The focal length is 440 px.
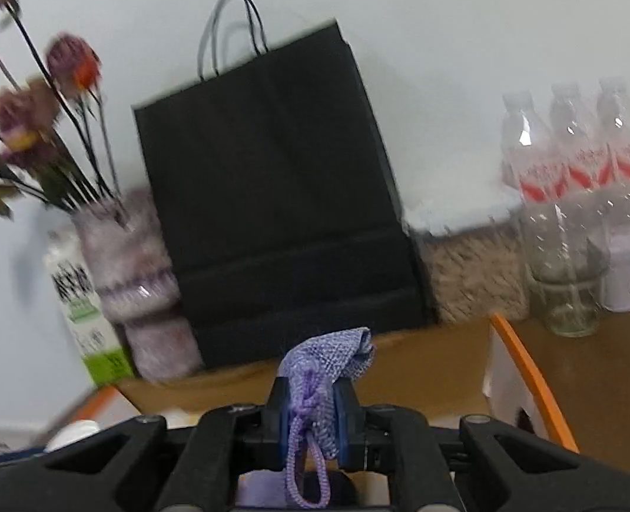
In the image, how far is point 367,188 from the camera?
0.40m

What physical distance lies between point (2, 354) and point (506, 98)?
1.06 metres

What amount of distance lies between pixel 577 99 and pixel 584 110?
0.055 ft

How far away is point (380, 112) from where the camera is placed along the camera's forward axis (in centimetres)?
49.1

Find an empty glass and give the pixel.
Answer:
(567, 288)

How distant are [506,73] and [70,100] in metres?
0.48

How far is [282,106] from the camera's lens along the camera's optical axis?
0.41 m

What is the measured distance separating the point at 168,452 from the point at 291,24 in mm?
516

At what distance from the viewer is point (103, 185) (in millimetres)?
464

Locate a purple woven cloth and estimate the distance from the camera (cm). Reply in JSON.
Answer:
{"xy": [329, 358], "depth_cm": 13.0}

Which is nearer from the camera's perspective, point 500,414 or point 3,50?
point 500,414

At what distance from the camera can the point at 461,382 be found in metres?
0.30

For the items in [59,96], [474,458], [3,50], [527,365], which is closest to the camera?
[474,458]

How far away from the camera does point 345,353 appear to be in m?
0.13

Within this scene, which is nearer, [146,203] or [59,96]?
[59,96]

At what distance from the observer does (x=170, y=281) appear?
503 millimetres

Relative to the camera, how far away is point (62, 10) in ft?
1.76

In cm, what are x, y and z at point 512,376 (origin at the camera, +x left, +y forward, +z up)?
(-11.9, 23.8, -7.1)

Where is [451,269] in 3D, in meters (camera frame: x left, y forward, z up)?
(-0.131, 0.409, -0.012)
